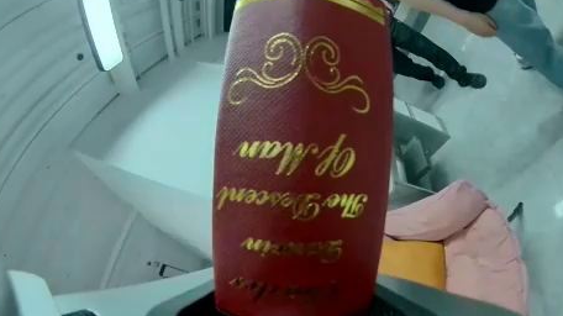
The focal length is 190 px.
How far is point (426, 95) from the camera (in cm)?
156.3
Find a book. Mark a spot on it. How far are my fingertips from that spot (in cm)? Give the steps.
Where the fingertips would meet: pixel (288, 266), depth ≈ 10.7 cm
Book: pixel (299, 173), depth ≈ 4.8 cm
Forward = object depth − fingertip depth = 4.8 − 10.7 = -5.9 cm
Right of the fingertips ≈ 0.7 cm
Down from the fingertips ≈ -5.4 cm
Total distance = √(forward² + right² + down²) = √((-5.9)² + 0.7² + (-5.4)²) = 8.0 cm
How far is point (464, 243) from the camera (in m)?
0.542
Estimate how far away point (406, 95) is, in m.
1.918
